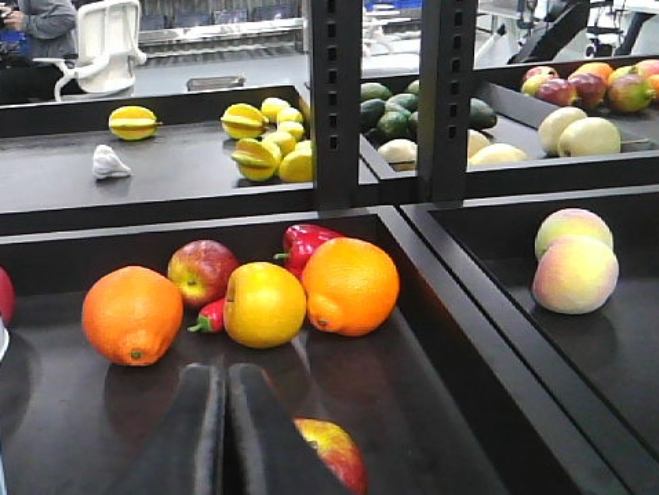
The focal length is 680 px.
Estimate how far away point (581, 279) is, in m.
0.672
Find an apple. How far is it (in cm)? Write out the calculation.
Position in the image: (335, 451)
Opposite edges: (311, 418), (367, 485)
Size in the image = sqrt((367 - 311)^2 + (485 - 418)^2) = 87 px
Real size: about 5.3 cm
Distance from the camera = focal length * real size / size in the image = 680 * 5.3 / 87 = 41.4 cm
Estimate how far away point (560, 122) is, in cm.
117.8
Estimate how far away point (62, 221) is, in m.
0.908
